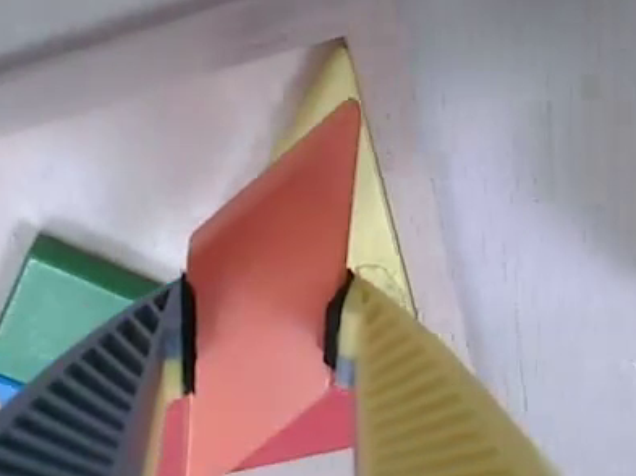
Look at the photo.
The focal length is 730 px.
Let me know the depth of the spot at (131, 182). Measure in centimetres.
Roughly 16.3 centimetres from the viewpoint.
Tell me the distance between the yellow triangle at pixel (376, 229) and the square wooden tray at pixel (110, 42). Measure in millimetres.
approx 69 millimetres
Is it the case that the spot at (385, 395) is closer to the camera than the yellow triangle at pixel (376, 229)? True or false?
True
